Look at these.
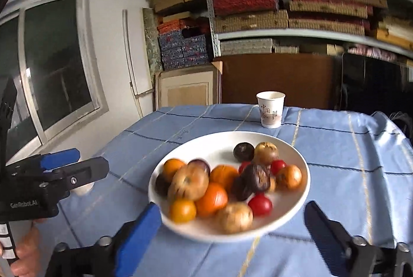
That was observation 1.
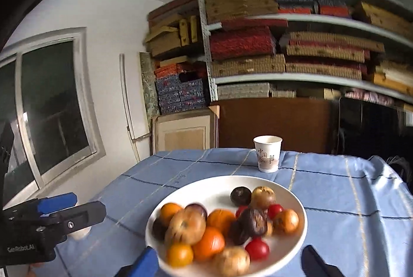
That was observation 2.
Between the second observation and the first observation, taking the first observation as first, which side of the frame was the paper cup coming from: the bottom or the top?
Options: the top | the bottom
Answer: the top
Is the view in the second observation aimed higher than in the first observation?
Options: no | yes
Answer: yes
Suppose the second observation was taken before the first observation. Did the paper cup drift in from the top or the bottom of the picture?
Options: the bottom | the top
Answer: the bottom
